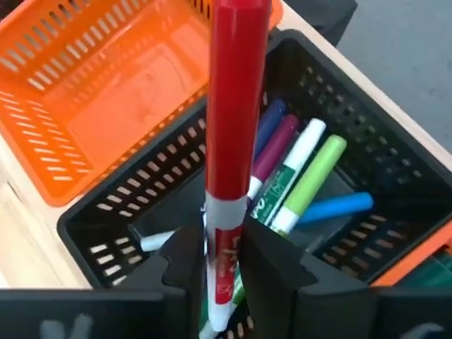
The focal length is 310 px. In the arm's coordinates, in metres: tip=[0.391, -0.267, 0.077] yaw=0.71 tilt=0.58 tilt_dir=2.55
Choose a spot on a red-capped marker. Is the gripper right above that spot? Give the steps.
Red-capped marker: at (238, 104)
Where the gripper would land: (219, 223)
Gap right in the picture ≈ 0.008 m
Gap up in the picture ≈ 0.021 m
Picture right, in the arm's axes = (cos(yaw), sin(yaw)) = (cos(0.71), sin(0.71)) = (0.758, 0.652)
Picture up, in the arm's axes = (-sin(yaw), cos(yaw)) = (-0.652, 0.758)
Move = gap right × picture right + gap up × picture up = 0.008 × (0.758, 0.652) + 0.021 × (-0.652, 0.758) = (-0.008, 0.021) m
Goal = tip + move = (0.391, -0.267) + (-0.008, 0.021) = (0.383, -0.246) m
Length of the move = √((-0.008)² + 0.021²) = 0.022 m
Lined up (within 0.02 m)? 0.022 ≥ 0.02, so no
